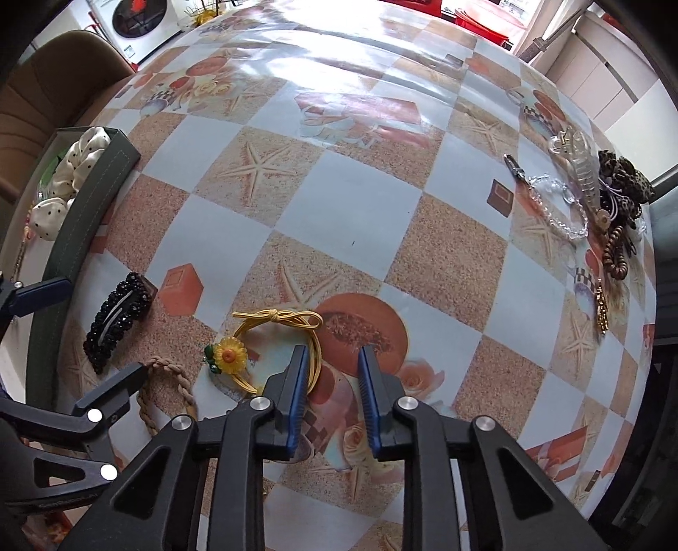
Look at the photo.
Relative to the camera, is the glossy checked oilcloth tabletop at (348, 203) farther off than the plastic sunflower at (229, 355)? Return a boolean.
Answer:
true
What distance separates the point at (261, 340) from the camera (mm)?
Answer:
129
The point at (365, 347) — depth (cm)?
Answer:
11.6
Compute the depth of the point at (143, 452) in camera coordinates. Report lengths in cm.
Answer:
4.9
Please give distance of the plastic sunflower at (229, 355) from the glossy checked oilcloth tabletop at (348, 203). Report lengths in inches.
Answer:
4.1
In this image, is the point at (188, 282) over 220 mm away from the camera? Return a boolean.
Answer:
false
